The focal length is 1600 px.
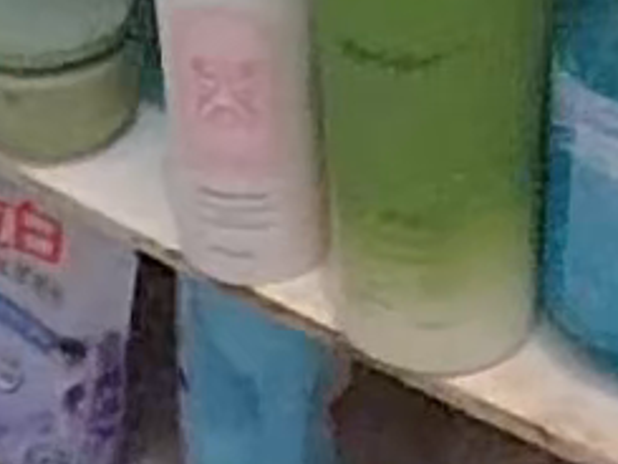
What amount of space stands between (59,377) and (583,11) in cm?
50.3

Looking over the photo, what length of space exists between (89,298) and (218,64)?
1.173 feet

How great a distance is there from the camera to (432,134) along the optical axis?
56.7 cm

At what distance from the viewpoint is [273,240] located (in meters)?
0.645

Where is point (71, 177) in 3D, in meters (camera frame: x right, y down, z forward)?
(-0.111, -0.025, 0.746)

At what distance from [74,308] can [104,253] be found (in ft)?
0.172

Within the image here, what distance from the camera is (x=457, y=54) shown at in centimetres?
54.8

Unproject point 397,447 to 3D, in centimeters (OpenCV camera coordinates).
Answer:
(5.4, 13.2, 99.3)

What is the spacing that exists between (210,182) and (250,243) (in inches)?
1.20

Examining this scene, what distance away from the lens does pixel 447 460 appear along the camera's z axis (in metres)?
0.988

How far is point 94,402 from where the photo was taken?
3.198 ft

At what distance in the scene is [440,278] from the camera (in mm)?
599

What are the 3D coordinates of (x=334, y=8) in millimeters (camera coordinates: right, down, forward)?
(9, -77, 552)

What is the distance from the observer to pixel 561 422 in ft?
1.996

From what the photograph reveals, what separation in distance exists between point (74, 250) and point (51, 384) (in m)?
0.090

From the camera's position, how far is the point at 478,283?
60.3cm

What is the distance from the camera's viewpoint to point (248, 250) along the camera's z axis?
2.134 feet
